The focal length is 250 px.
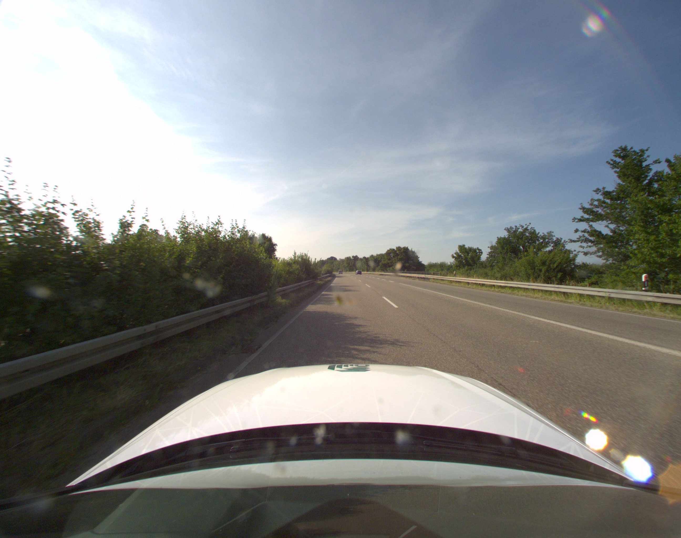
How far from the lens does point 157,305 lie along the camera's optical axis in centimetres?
383

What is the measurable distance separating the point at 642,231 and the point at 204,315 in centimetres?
1905

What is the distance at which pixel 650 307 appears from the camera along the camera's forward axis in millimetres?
9170

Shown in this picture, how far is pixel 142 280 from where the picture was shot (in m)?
3.58

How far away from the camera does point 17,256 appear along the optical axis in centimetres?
259

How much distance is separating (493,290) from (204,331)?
18142 millimetres

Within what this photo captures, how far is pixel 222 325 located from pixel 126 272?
3134 millimetres

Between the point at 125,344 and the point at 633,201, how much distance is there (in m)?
21.5

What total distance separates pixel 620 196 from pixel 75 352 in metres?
24.7

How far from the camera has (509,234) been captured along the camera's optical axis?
30.3m

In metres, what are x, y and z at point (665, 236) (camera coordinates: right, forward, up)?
(15.40, 12.27, 1.46)

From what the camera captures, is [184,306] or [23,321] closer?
[23,321]

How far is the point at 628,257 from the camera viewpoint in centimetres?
1463

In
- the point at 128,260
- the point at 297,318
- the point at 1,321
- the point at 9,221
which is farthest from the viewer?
the point at 297,318

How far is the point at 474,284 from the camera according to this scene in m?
22.0

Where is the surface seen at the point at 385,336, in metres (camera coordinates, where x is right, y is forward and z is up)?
(0.92, 5.82, -1.56)

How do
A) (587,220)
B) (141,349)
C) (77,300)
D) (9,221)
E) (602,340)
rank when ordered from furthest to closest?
(587,220) → (602,340) → (141,349) → (77,300) → (9,221)

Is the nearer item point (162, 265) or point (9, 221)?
point (9, 221)

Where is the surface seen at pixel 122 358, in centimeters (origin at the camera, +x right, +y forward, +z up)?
(-304, 348, -123)

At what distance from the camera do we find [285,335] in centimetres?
602

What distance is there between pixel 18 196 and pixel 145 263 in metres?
1.48

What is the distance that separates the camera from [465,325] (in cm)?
689

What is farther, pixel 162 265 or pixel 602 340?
pixel 602 340
